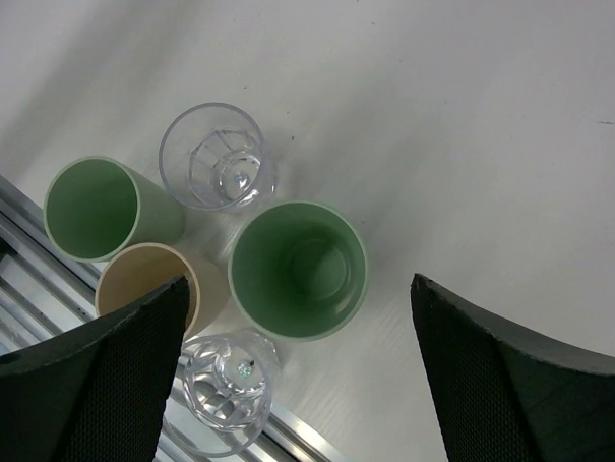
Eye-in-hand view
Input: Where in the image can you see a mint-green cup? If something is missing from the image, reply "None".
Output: (297, 269)
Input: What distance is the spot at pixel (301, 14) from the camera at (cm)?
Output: Around 39.3 cm.
